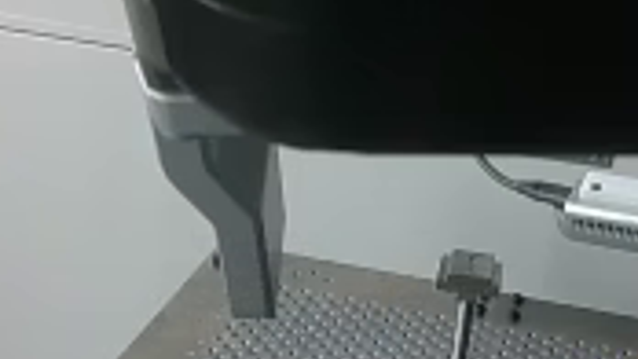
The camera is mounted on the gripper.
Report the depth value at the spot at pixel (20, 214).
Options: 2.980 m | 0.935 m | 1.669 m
1.669 m
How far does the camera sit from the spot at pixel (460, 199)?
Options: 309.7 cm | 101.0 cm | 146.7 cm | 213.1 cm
146.7 cm
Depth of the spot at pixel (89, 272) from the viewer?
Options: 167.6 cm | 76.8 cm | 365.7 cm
167.6 cm
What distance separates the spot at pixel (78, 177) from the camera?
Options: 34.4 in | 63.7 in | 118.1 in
63.7 in
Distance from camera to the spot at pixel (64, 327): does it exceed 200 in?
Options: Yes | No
No
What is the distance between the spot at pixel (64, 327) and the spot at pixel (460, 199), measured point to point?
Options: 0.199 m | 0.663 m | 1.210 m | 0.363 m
0.663 m
